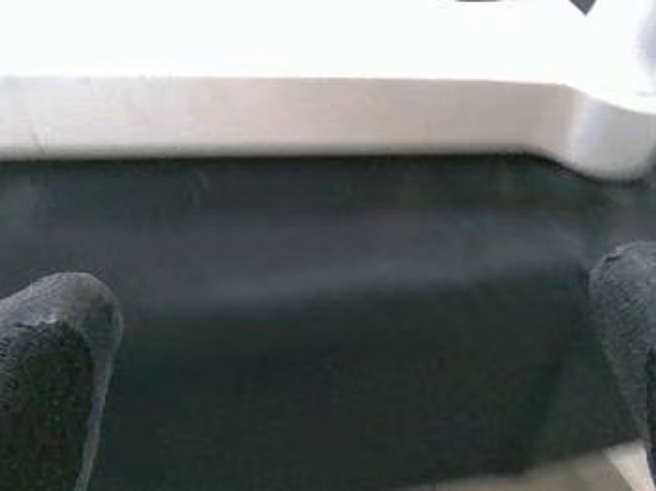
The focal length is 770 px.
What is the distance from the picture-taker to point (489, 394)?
0.277m

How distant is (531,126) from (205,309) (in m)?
0.161

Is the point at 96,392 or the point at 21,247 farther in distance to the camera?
the point at 21,247

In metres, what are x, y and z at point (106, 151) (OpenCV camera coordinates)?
(-0.077, -0.033, 0.263)

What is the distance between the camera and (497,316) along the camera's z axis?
260mm

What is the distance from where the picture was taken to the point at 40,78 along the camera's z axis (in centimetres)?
24.4

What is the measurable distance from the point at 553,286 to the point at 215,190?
0.121 metres

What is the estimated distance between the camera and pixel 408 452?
283 millimetres

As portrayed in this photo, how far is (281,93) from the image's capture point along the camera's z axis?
0.271 m

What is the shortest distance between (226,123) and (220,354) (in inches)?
3.38

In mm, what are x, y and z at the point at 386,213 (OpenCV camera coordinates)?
(21, -12, 271)

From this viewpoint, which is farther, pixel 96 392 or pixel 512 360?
pixel 512 360

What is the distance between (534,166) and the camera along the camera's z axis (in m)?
0.309

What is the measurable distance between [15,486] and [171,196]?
196 mm

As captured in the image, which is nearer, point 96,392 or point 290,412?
point 96,392

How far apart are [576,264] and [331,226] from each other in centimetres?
8.7

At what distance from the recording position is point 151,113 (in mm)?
261

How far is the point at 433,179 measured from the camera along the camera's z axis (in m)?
0.290

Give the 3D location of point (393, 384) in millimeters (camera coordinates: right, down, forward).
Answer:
(22, 47, 260)

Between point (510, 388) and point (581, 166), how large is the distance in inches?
3.89

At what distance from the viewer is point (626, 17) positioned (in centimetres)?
30.3
